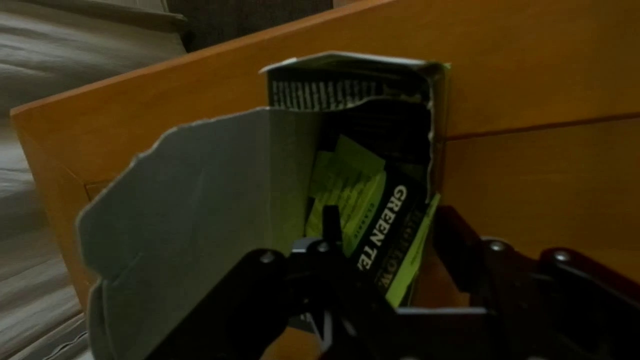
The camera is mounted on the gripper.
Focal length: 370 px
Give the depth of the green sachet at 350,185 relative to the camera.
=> Its depth is about 0.198m.
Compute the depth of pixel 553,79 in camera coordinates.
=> It's roughly 0.190m from the lens.
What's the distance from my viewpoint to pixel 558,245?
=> About 0.209m.
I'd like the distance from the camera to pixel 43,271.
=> Around 0.840m.
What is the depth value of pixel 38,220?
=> 0.816m, roughly.
